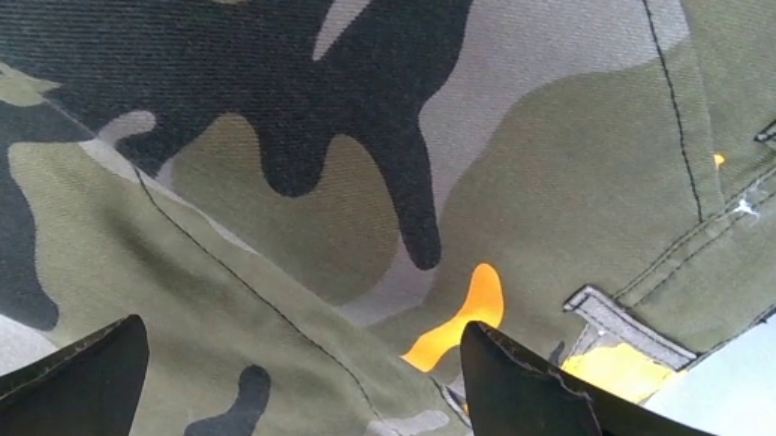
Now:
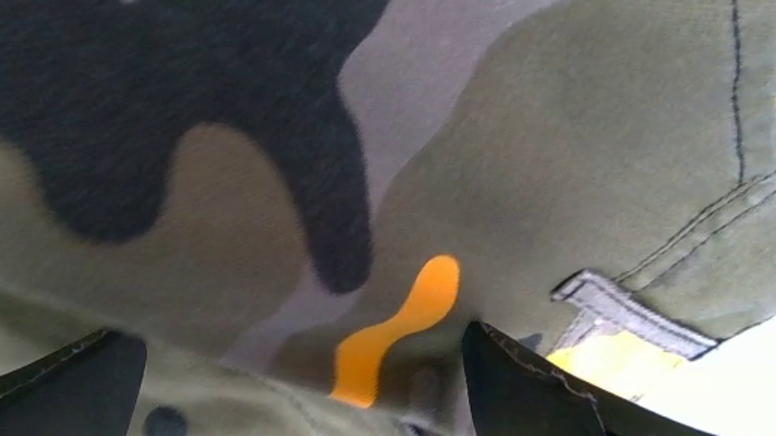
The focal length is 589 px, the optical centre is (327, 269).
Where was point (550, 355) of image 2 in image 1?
[565, 361]
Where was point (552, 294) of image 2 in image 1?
[564, 305]
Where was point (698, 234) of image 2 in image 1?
[674, 260]
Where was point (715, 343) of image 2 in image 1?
[695, 356]
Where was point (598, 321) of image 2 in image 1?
[601, 331]
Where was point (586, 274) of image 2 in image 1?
[589, 289]
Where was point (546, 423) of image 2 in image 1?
on the gripper
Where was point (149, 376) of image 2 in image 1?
[248, 340]
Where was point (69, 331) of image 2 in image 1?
[200, 294]
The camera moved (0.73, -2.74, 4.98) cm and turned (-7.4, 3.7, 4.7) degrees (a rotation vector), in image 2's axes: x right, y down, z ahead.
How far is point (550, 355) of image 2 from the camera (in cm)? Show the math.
In image 1: (565, 361)
Lens distortion: small
Without the rotation = (565, 361) rotated by (7.4, -3.7, -4.7) degrees = (523, 265)
Parallax in y = 265 - 355 = -90 px
Pixels from centre = 265 - 269 = -4 px
Depth = (focal length * move down - pixels from centre * move ahead) / parallax = (589 * (-2.74) - (-4) * 4.98) / (-90) = (-1613.86 - (-19.92)) / (-90) = -1593.94 / (-90) = 17.7 cm
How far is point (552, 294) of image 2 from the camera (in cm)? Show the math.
In image 1: (564, 305)
Lens distortion: small
Without the rotation = (564, 305) rotated by (7.4, -3.7, -4.7) degrees = (520, 211)
Parallax in y = 211 - 294 = -83 px
Pixels from centre = 211 - 269 = -58 px
Depth = (focal length * move down - pixels from centre * move ahead) / parallax = (589 * (-2.74) - (-58) * 4.98) / (-83) = (-1613.86 - (-288.84)) / (-83) = -1325.02 / (-83) = 16.0 cm
